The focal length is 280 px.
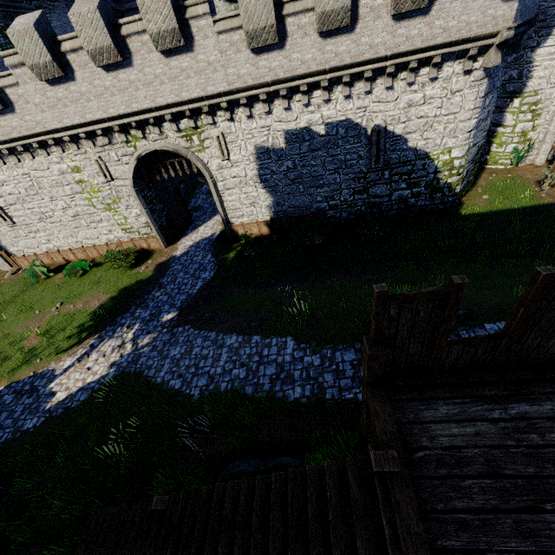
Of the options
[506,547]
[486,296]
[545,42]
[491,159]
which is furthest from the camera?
[491,159]

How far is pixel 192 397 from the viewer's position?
10289 mm

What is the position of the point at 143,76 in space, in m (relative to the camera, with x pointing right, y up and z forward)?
(-6.31, 9.46, 13.08)

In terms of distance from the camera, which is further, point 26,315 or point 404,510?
point 26,315

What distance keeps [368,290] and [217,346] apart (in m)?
7.06

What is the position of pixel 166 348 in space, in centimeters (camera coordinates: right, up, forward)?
(-517, -328, 1288)

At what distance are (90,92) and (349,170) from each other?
547 inches

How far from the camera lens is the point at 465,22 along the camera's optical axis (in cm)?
1152

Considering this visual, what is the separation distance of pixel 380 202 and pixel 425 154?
3.39 meters

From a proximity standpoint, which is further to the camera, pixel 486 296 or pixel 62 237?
pixel 62 237

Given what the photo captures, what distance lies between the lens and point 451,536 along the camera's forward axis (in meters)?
3.39

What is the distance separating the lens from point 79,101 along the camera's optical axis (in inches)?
545

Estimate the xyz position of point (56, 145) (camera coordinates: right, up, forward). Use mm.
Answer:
(-12427, 7446, 15625)

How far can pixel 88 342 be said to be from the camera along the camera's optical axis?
562 inches

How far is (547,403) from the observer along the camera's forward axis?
4.25m

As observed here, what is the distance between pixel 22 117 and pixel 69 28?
25.9 m

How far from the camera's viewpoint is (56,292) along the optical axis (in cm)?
1834

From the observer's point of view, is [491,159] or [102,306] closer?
[102,306]

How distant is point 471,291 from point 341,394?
6765mm

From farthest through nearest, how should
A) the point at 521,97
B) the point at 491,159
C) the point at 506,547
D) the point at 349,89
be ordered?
the point at 491,159 > the point at 521,97 > the point at 349,89 > the point at 506,547

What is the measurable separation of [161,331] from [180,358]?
259cm

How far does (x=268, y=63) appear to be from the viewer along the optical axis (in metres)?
12.6

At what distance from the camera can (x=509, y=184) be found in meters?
18.1
